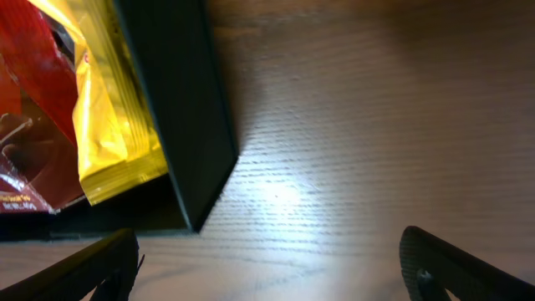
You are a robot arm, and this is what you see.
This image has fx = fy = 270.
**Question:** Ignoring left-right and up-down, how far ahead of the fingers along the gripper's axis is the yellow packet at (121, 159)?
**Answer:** About 3.6 cm.

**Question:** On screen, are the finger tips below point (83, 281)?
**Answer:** No.

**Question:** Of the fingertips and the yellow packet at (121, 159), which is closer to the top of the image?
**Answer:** The yellow packet at (121, 159) is nearer the top of the image than the fingertips.

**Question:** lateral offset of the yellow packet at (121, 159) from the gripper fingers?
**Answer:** From here, 6.5 cm to the left.

